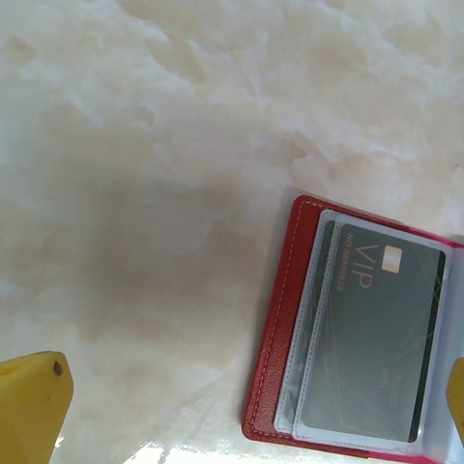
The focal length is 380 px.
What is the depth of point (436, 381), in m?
0.168
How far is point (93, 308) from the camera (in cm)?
15.1
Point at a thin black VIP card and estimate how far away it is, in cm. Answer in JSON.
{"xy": [371, 355], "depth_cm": 16.2}
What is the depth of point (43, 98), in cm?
15.5
